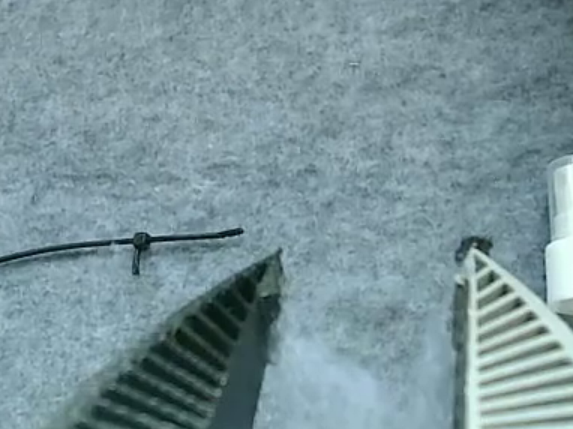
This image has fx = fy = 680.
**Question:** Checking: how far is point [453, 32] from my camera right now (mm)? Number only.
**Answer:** 223

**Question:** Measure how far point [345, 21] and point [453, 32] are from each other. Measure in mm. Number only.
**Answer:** 38

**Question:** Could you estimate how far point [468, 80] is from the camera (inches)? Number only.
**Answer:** 8.5

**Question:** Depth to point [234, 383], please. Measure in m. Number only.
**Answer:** 0.111

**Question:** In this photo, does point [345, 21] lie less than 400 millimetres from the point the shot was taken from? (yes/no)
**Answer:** Yes

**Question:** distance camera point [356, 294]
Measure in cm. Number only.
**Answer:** 20.5

